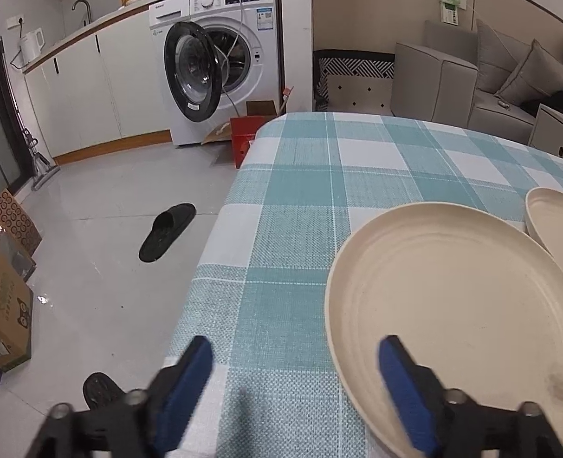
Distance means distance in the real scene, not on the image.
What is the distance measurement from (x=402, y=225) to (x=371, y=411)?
13.4 centimetres

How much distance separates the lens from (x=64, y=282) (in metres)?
0.82

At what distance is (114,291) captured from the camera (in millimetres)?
784

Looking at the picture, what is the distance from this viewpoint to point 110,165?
1.51 metres

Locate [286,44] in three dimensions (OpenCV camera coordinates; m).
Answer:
(0.009, -0.862, 1.127)

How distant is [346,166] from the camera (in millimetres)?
301

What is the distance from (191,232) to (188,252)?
0.312ft

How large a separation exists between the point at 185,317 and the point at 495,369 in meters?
0.20

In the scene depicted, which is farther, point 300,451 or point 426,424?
point 300,451

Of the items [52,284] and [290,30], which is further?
[290,30]

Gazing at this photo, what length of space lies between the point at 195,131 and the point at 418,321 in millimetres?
1470

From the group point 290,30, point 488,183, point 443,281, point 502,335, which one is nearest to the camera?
point 502,335

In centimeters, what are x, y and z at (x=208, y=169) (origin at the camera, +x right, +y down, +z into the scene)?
(-34.3, -28.5, 129.1)

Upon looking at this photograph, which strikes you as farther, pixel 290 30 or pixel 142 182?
pixel 142 182

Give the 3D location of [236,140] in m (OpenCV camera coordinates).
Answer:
(-0.186, -0.371, 1.142)

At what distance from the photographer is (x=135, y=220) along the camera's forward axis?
104.7 cm

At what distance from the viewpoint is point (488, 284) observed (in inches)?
6.45

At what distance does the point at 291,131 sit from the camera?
383 mm

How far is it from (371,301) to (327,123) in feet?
1.03

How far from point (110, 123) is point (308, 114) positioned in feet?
5.34

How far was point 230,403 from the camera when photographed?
0.412 ft

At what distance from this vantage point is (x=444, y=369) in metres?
0.13

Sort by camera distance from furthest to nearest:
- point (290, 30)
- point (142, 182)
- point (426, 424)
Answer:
point (142, 182), point (290, 30), point (426, 424)
